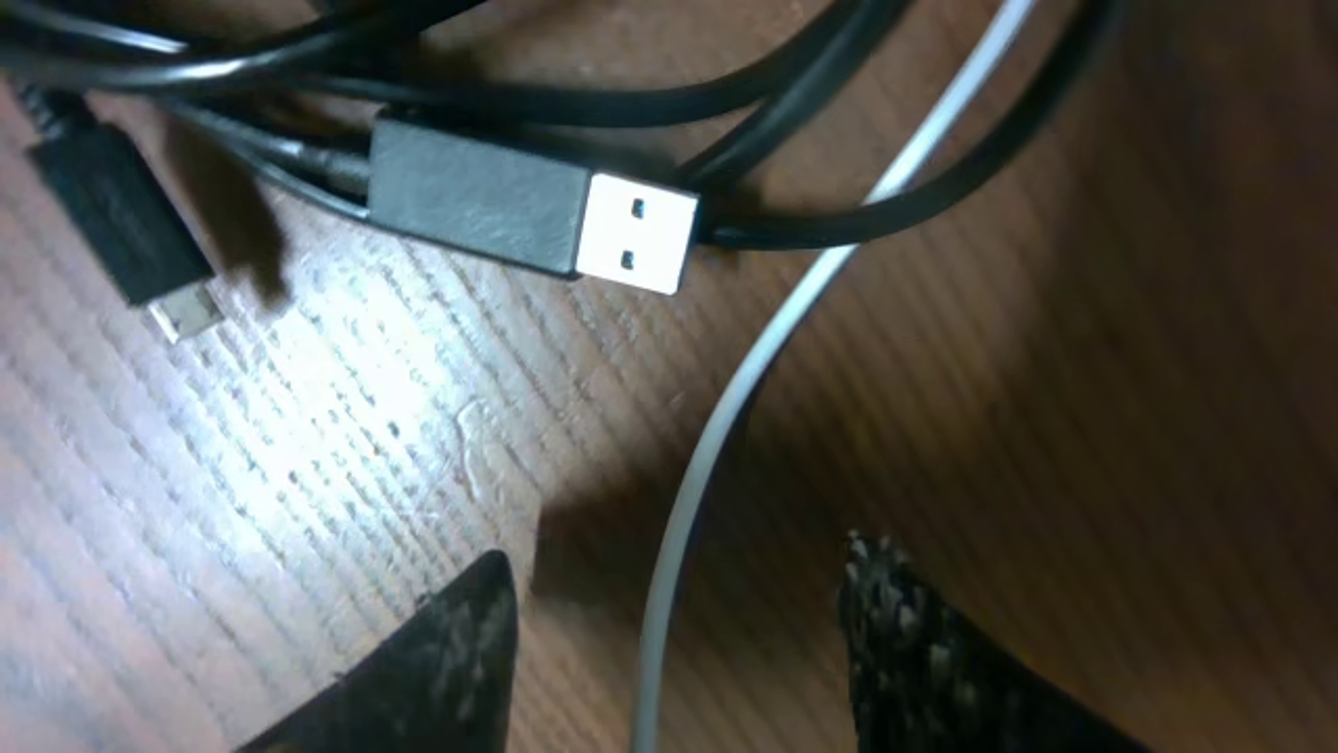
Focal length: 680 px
I'd like to know the width of the black USB plug at (559, 218).

13 millimetres

how long is the black USB plug at (559, 218) actually, not in the image

40 millimetres

